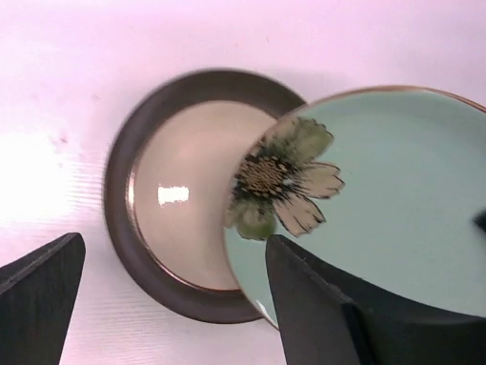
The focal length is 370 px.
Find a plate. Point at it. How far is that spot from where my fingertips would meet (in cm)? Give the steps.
Where the fingertips would meet: pixel (174, 241), depth ~ 14.9 cm
Plate: pixel (178, 149), depth ~ 34.1 cm
Forward = object depth - fingertip depth = 34.1 - 14.9 = 19.2 cm
Right of the fingertips ~ -0.3 cm
Down from the fingertips ~ -6.2 cm
Straight-line distance = sqrt(forward**2 + right**2 + down**2) = sqrt(19.2**2 + (-0.3)**2 + (-6.2)**2) = 20.2 cm
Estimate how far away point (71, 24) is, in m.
0.33
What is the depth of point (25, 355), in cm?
9.7
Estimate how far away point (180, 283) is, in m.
0.32
